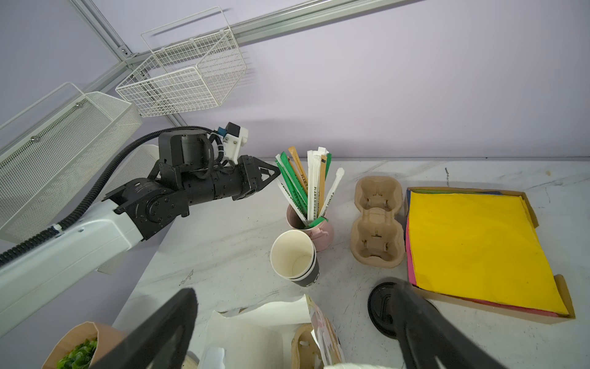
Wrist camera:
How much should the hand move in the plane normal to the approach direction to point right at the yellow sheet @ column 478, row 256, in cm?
33.5 cm right, 19.4 cm down
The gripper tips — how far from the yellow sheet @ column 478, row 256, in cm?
44.3 cm
